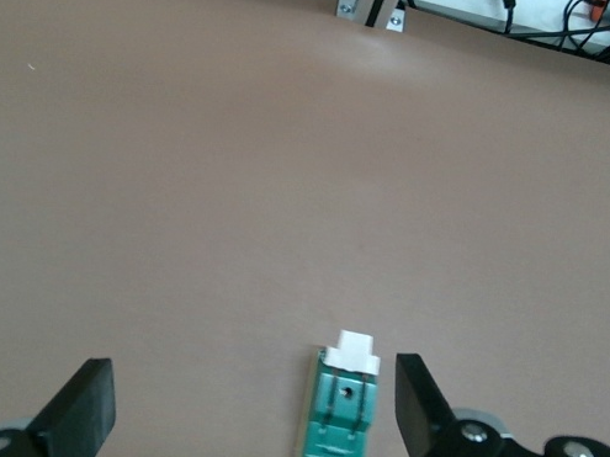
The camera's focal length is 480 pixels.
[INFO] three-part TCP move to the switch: 1.9 inches to the right, 4.1 inches down and 6.2 inches forward
